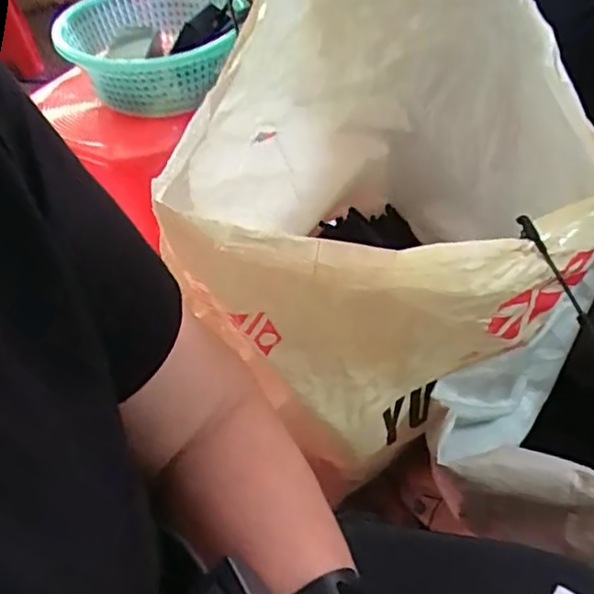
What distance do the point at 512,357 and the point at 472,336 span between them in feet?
0.36

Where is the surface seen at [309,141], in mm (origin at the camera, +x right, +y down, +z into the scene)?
(14, -165, 670)

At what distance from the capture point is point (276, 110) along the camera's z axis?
616 millimetres

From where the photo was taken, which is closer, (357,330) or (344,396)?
(357,330)

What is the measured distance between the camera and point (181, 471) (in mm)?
331

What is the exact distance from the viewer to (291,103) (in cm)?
63.5

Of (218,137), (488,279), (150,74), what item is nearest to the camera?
(488,279)

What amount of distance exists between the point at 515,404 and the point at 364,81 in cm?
36.4

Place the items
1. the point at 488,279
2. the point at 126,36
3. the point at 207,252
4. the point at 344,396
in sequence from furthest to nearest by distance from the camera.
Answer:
the point at 126,36, the point at 344,396, the point at 488,279, the point at 207,252

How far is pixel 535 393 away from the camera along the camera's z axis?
0.66m

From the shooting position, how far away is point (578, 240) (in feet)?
1.47

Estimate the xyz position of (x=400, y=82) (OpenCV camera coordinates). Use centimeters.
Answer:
(11.1, -23.0, 67.0)

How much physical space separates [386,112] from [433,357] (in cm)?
32.3

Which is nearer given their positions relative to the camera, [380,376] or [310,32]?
[380,376]

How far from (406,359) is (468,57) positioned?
12.20 inches

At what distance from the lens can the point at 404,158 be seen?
756mm

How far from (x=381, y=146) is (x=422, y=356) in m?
0.33

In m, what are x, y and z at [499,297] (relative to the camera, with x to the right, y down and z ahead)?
(0.135, 0.000, 0.417)

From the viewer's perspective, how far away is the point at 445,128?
0.68 m

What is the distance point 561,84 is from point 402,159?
26.9 centimetres

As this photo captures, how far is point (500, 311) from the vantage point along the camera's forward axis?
0.47 metres

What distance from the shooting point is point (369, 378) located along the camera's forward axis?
50.4 centimetres
